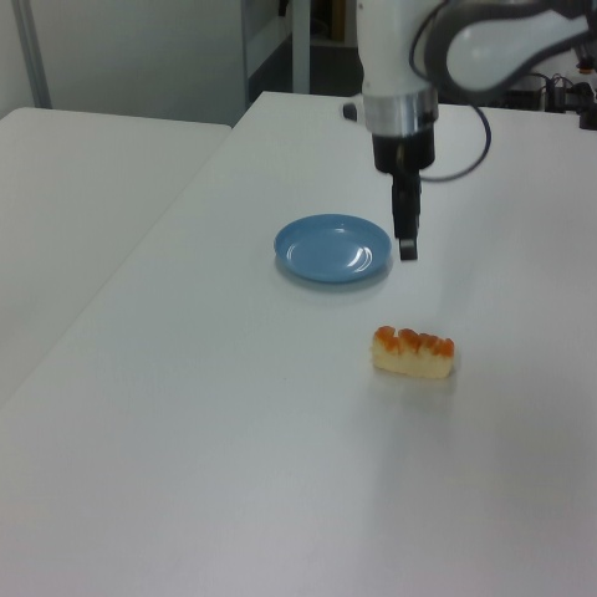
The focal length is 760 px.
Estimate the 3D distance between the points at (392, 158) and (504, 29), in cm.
21.9
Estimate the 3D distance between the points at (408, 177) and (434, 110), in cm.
8.5
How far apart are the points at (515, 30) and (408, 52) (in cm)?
13.5
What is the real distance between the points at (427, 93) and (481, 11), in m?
0.143
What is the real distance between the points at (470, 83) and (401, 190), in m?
0.187
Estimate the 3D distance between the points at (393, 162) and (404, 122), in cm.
5.5
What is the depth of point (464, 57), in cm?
76.0
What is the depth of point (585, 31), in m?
0.742
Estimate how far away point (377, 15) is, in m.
0.845
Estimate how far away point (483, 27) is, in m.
0.749
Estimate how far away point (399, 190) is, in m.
0.938
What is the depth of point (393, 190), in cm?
97.1
